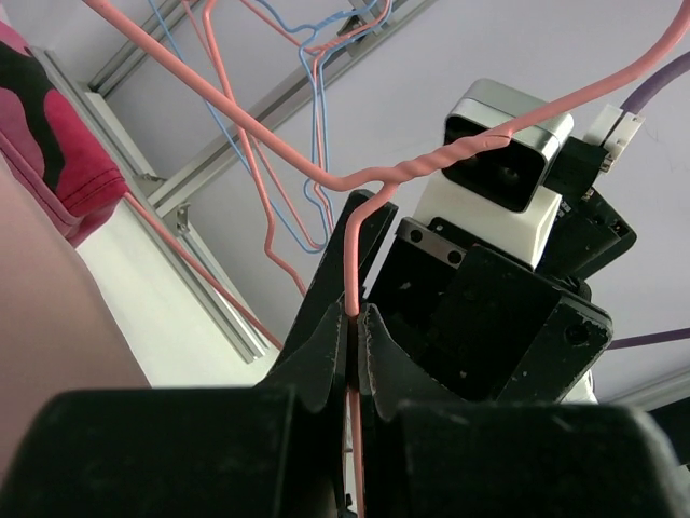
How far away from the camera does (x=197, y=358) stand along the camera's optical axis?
0.647 meters

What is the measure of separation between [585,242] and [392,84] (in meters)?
0.557

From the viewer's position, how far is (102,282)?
1.889 feet

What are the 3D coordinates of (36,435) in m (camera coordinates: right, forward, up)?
(-0.025, 0.033, -0.014)

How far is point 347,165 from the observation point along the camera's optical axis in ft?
2.453

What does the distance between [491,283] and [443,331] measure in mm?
30

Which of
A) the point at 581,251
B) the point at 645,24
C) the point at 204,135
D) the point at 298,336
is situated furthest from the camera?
the point at 204,135

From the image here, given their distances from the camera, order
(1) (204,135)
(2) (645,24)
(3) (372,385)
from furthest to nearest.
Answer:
(1) (204,135) → (2) (645,24) → (3) (372,385)

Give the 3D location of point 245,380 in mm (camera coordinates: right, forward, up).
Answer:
(-178, 710, -204)

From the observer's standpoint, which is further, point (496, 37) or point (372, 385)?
point (496, 37)

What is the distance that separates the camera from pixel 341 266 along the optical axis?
17.9 cm

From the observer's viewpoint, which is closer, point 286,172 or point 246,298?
point 286,172

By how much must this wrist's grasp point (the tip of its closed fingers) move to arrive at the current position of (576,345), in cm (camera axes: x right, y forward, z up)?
(8.0, 0.1, -1.2)

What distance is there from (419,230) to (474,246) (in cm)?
2.7

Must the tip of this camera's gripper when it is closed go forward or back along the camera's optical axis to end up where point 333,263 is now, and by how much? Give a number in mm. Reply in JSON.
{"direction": "forward", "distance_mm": 31}

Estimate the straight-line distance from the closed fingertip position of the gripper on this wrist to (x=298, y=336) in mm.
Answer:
35

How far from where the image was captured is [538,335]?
0.510 ft

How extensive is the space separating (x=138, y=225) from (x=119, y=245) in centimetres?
6.7

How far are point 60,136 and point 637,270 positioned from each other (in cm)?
78.8

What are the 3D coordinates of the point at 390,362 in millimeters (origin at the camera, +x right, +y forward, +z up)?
(9, 91, -22)

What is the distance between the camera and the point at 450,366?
0.183 m

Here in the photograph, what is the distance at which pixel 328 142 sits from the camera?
74.4cm

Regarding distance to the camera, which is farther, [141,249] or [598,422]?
[141,249]

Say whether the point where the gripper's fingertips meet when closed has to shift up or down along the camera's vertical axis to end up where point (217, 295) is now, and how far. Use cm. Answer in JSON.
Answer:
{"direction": "down", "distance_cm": 4.3}

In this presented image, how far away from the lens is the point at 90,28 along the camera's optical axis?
26.75 inches

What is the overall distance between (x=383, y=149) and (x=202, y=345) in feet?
1.454

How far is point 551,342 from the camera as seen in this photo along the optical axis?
0.504ft
